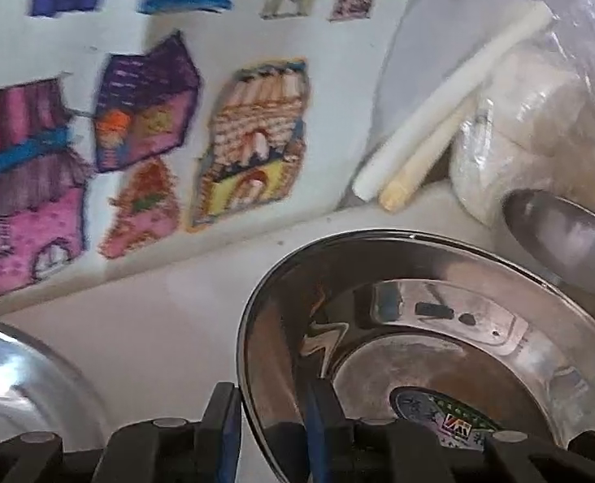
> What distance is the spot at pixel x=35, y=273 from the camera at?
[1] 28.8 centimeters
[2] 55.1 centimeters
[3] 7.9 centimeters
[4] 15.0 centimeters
1
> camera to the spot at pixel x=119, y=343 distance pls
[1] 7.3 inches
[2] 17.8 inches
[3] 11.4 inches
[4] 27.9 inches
3
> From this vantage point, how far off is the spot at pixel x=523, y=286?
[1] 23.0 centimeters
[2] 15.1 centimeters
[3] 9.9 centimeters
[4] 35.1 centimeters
1
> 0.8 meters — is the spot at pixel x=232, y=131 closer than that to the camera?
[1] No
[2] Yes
2
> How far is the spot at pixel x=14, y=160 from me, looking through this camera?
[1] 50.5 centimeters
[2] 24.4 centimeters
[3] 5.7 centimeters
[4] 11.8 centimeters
2
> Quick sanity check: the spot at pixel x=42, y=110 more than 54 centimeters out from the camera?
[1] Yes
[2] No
2
